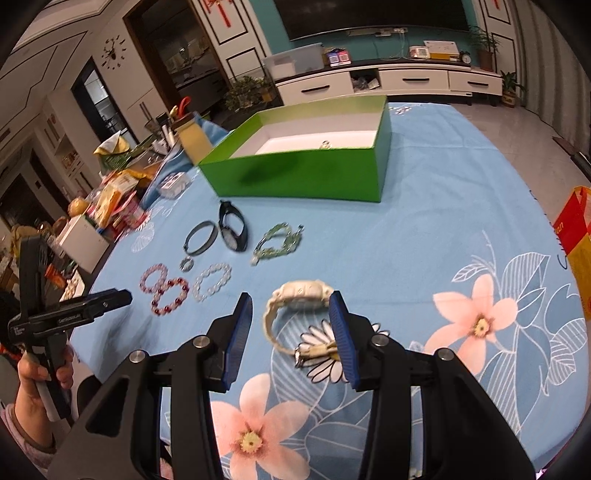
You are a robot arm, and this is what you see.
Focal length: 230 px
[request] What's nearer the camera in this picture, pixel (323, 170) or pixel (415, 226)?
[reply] pixel (415, 226)
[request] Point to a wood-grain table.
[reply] not in the image
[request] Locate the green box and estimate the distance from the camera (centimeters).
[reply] (306, 177), 27 cm
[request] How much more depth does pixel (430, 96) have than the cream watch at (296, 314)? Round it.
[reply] 116 cm
